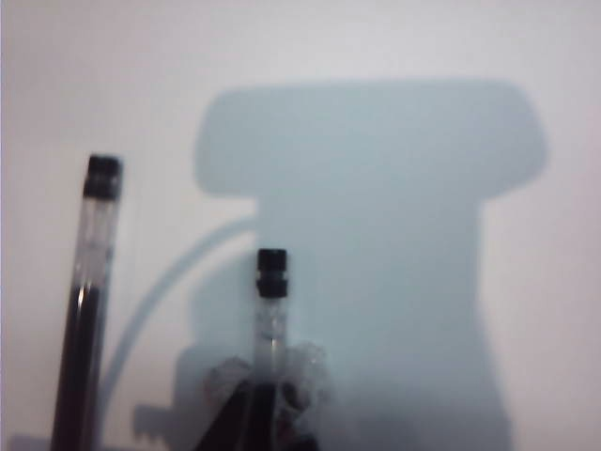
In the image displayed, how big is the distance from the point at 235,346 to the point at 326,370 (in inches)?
0.94

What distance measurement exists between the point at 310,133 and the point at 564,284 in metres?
0.068

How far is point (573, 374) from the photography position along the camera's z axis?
9.6 cm

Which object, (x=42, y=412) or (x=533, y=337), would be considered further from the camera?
(x=42, y=412)

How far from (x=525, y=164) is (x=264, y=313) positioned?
7.1 centimetres

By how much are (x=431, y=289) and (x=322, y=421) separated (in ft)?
0.137

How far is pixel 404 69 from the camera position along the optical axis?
4.01 inches

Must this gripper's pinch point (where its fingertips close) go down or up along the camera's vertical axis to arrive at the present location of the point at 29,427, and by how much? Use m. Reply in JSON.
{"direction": "down", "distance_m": 0.021}

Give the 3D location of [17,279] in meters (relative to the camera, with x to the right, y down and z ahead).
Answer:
(-0.082, 0.016, 0.122)

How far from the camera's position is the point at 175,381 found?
0.112 meters

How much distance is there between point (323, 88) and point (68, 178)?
2.92 inches

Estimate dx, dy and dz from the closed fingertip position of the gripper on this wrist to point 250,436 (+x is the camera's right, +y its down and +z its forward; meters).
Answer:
(-0.002, 0.003, -0.014)

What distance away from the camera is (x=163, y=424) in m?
0.112

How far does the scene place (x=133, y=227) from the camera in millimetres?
114

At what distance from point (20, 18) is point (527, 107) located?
138 mm

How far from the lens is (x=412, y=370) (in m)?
0.102

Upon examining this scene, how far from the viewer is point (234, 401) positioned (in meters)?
0.086

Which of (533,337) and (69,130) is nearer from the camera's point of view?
(533,337)

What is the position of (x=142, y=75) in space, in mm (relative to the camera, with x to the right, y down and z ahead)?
(-44, -40, 114)

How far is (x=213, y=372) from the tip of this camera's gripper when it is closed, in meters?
0.020

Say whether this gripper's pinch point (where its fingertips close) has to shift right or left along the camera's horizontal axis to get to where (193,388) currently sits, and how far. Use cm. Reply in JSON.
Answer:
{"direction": "left", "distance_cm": 2.0}

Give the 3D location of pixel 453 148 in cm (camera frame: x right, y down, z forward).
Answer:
(3.4, -1.8, 10.0)

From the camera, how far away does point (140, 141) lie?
0.376ft

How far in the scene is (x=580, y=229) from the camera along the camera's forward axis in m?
0.095

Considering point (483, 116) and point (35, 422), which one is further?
point (35, 422)
